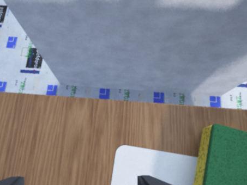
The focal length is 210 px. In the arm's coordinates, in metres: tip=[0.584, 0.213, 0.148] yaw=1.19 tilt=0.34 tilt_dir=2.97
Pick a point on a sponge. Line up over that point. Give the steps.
Sponge: pixel (235, 164)
Going straight down, the gripper lands at: (95, 172)
Offset right in the picture ~ 0.142 m
Offset up in the picture ~ 0.008 m
Picture right, in the arm's axes = (cos(yaw), sin(yaw)) = (cos(1.19), sin(1.19)) = (0.372, 0.928)
Picture up, in the arm's axes = (-sin(yaw), cos(yaw)) = (-0.928, 0.372)
Move = offset right * picture right + offset up * picture up = 0.142 * (0.372, 0.928) + 0.008 * (-0.928, 0.372) = (0.045, 0.135) m
Target = tip + move = (0.584, 0.213) + (0.045, 0.135) = (0.629, 0.348) m
Length of the move = sqrt(0.045**2 + 0.135**2) = 0.142 m
Lined up before moving (within 0.02 m)? 0.142 >= 0.02, so no
